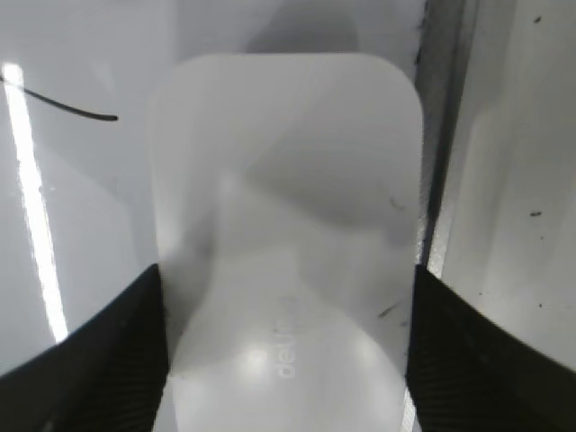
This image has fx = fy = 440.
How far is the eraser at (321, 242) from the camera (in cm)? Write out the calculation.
Actual size ≈ 6.0 cm
Edges: (157, 242), (416, 242)
Apparent size = 416 − 157 = 259 px
Depth = focal length × actual size ÷ apparent size = 440 × 6.0 ÷ 259 = 10.2 cm
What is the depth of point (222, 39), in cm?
12.8
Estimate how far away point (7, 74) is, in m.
0.14
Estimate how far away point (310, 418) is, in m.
0.11
